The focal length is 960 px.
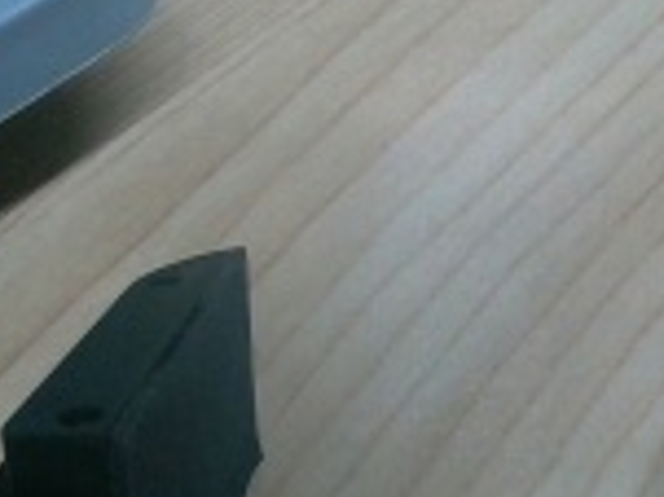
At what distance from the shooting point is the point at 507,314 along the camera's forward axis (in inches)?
4.36

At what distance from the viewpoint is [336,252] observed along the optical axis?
0.117 m

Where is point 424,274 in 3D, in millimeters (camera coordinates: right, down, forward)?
(12, 3, 115)

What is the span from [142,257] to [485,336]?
0.043 meters

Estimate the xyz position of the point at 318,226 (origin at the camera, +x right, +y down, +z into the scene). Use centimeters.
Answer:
(-0.1, -0.3, 11.9)

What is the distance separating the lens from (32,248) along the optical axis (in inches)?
4.80

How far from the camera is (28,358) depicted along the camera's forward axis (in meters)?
0.114

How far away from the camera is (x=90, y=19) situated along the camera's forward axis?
0.339 feet

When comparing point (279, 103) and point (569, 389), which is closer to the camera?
point (569, 389)

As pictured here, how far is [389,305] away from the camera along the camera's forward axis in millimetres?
113

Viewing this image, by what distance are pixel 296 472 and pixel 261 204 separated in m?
0.035

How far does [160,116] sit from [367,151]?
0.028 m

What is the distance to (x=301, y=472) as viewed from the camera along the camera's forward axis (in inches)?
4.07

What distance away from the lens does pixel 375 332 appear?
0.111m

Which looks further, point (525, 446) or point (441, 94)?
point (441, 94)

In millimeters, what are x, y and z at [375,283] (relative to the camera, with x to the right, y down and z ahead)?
(6, 4, 114)

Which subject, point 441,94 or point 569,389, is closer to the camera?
point 569,389

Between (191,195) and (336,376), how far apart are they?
32mm

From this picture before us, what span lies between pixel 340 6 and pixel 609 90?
0.131 ft

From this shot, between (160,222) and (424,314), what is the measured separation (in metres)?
0.035

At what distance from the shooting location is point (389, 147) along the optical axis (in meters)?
0.125
